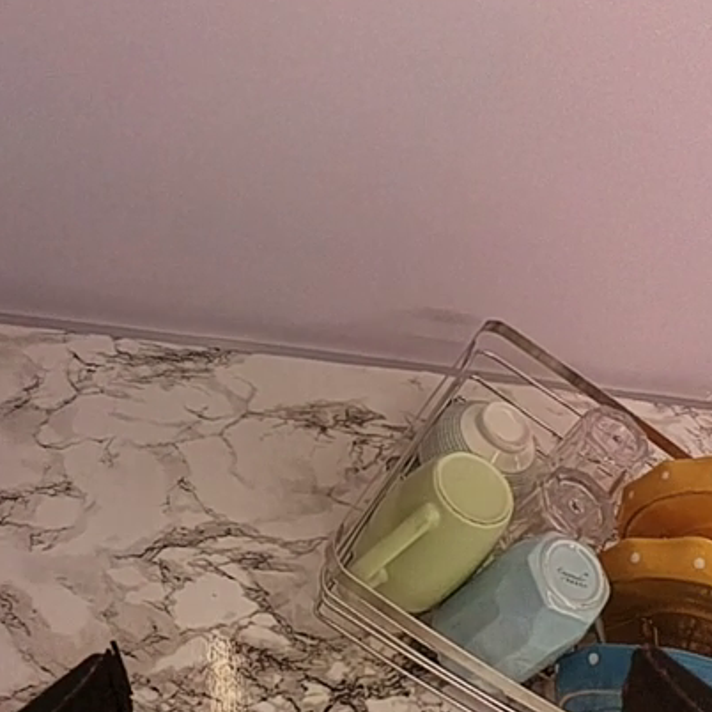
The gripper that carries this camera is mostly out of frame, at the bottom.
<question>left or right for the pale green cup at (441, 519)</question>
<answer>Right</answer>
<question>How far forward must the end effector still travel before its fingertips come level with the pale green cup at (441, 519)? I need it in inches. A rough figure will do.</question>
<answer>8in</answer>
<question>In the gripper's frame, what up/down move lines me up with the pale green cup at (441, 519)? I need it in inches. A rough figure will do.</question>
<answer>Down 5in</answer>
